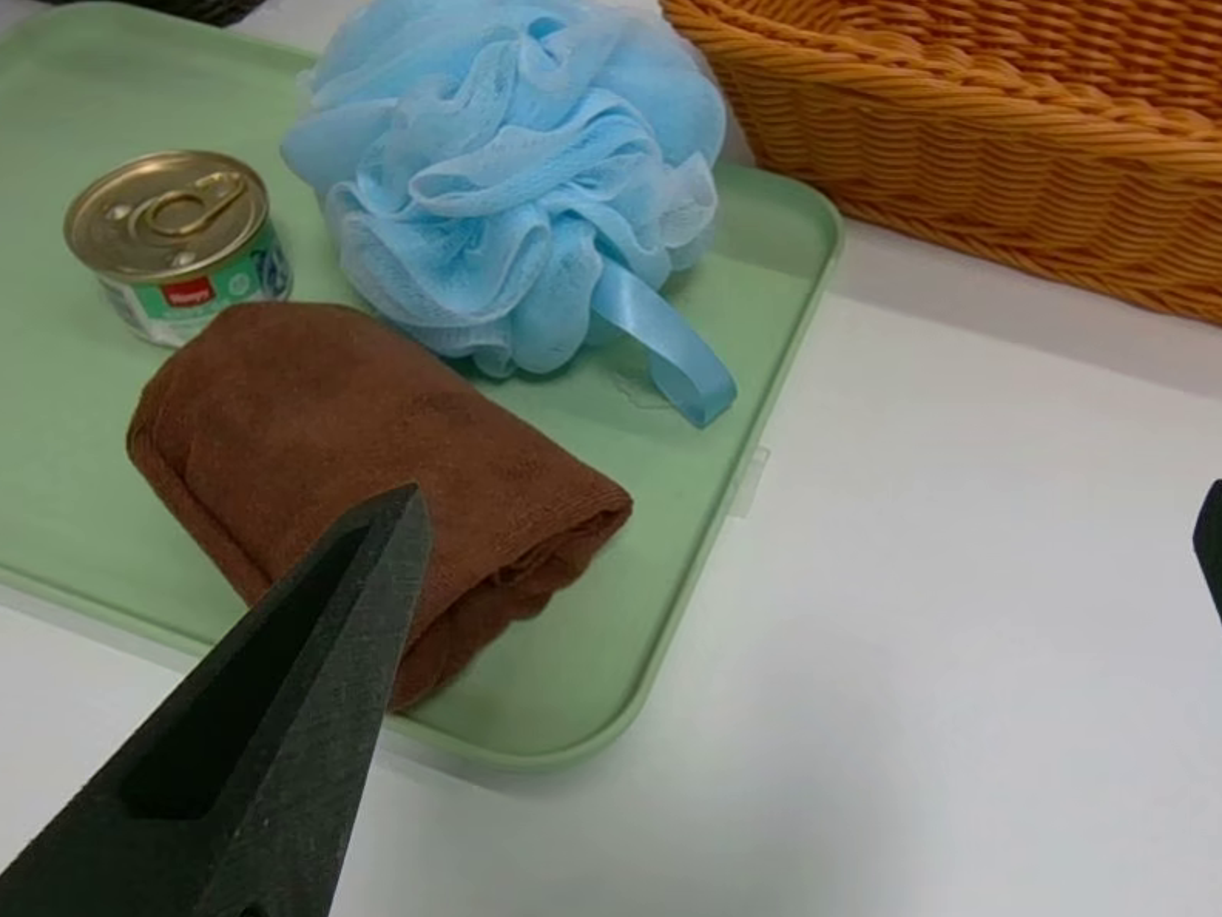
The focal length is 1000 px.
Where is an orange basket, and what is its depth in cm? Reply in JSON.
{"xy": [1190, 152], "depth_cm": 30.6}
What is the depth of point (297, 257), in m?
0.38
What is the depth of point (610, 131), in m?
0.28
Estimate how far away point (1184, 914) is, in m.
0.26
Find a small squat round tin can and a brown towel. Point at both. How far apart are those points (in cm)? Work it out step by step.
Small squat round tin can: at (168, 229), depth ~ 33.5 cm
Brown towel: at (306, 414), depth ~ 26.7 cm
Difference in the image plane ~ 10.5 cm
Depth difference = 33.5 - 26.7 = 6.8 cm
Total distance = sqrt(difference in the image plane**2 + depth difference**2) = sqrt(10.5**2 + 6.8**2) = 12.5 cm
